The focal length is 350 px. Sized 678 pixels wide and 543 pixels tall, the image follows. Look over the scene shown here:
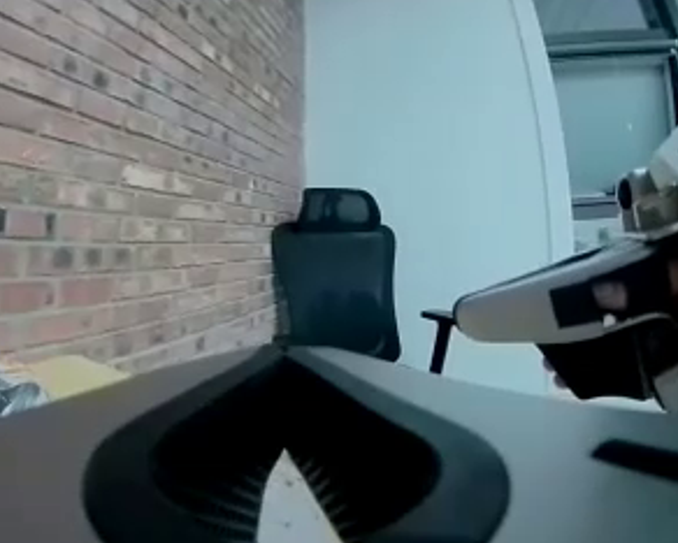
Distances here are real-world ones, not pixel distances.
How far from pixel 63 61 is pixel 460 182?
4.715ft

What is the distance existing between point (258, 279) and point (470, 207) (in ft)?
2.984

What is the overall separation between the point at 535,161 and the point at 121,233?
59.61 inches

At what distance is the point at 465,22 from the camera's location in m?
1.350

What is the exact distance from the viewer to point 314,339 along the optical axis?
4.330ft

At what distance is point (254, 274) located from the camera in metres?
1.184

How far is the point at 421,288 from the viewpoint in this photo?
1529 millimetres

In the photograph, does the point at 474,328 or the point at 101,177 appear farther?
the point at 101,177

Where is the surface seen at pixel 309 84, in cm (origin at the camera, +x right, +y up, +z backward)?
(-12.5, 92.4, -157.2)

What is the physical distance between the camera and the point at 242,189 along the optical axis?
1.067m

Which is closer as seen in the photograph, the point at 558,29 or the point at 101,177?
the point at 101,177

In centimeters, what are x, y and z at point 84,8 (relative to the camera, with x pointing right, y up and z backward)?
(-47.2, 47.7, -42.4)

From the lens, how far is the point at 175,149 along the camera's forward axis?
29.40 inches

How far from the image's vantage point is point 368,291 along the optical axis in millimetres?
1411

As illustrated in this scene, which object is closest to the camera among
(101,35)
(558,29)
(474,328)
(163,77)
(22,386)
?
(474,328)

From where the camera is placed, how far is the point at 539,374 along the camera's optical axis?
143.8 centimetres

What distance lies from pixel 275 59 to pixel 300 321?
105.0 centimetres

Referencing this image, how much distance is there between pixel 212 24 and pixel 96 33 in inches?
17.79

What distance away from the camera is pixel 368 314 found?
4.610 ft

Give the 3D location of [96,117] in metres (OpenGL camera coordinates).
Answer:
(-0.454, 0.274, -0.514)

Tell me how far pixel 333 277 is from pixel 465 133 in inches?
32.86

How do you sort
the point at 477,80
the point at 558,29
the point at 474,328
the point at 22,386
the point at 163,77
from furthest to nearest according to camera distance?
the point at 558,29
the point at 477,80
the point at 163,77
the point at 22,386
the point at 474,328

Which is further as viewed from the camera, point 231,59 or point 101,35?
point 231,59
